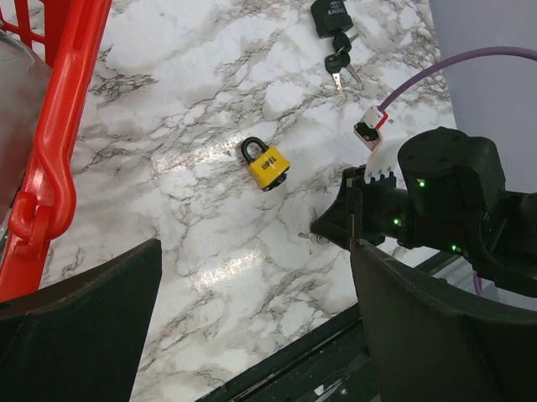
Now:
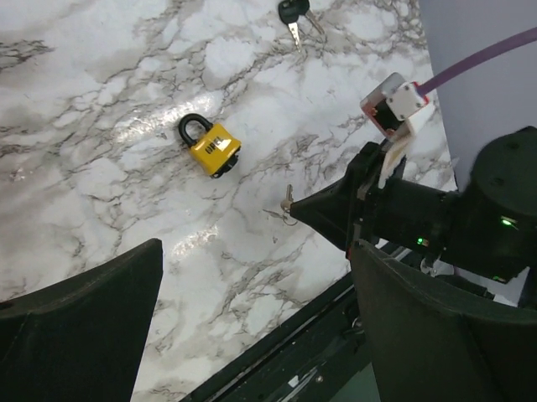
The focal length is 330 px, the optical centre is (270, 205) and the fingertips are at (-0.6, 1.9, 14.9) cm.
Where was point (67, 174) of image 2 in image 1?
[154, 175]
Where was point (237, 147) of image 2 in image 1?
[286, 167]
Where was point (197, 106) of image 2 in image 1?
[256, 132]
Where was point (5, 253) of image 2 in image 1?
[102, 232]
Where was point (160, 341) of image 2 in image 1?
[208, 327]
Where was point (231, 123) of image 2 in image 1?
[281, 148]
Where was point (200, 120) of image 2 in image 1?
[259, 142]
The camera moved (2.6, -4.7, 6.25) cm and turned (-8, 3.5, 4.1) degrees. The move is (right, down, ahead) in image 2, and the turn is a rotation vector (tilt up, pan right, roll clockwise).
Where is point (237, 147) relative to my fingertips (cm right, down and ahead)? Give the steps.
Match in image 1: (286, 167)
Lens distortion: small
With the camera's turn undone = (286, 167) rotated by (8, -3.5, -4.1) degrees = (261, 119)
Disparity in y = 119 - 147 = -28 px
Pixels from centre = 119 - 205 = -86 px
Depth = (focal length * move down - pixels from centre * move ahead) / disparity = (330 * (-4.7) - (-86) * 6.25) / (-28) = (-1551 - (-537.5)) / (-28) = -1013.5 / (-28) = 36.2 cm
Right of the camera = (x - centre x) * depth / focal length = (237 - 270) * 36.2 / 330 = -3.6 cm
Down from the camera = (y - centre y) * depth / focal length = (147 - 205) * 36.2 / 330 = -6.4 cm
From the fingertips = (right, down, depth) - fingertips = (-3.6, -6.4, 36.2) - (-0.6, 1.9, 14.9) = (-3.0, -8.3, 21.3) cm
Between the fingers? no
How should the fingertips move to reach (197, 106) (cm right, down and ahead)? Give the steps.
Match in image 1: (256, 132)
Lens distortion: small
With the camera's turn undone = (256, 132) rotated by (8, -3.5, -4.1) degrees = (228, 83)
Disparity in x = 228 - 197 = 31 px
Pixels from centre = 228 - 270 = -42 px
Depth = (focal length * move right - pixels from centre * move ahead) / disparity = (330 * 2.6 - (-42) * 6.25) / 31 = (858 - (-262.5)) / 31 = 1120.5 / 31 = 36.1 cm
Right of the camera = (x - centre x) * depth / focal length = (197 - 270) * 36.1 / 330 = -8.0 cm
Down from the camera = (y - centre y) * depth / focal length = (106 - 205) * 36.1 / 330 = -10.8 cm
From the fingertips = (right, down, depth) - fingertips = (-8.0, -10.8, 36.1) - (-0.6, 1.9, 14.9) = (-7.4, -12.7, 21.2) cm
Between the fingers? no
